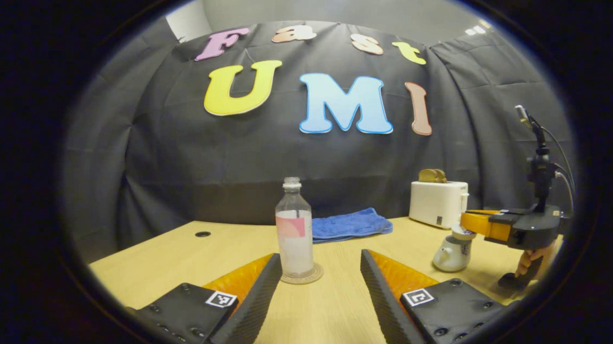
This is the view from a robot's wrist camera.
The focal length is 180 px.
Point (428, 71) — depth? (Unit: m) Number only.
0.683
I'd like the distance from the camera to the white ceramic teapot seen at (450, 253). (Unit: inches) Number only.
7.6
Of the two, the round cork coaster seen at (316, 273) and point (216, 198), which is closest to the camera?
round cork coaster seen at (316, 273)
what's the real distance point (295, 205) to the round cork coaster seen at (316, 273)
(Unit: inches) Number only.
6.7
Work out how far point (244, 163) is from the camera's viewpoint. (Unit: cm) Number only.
61.8
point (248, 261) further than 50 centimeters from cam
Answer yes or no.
no
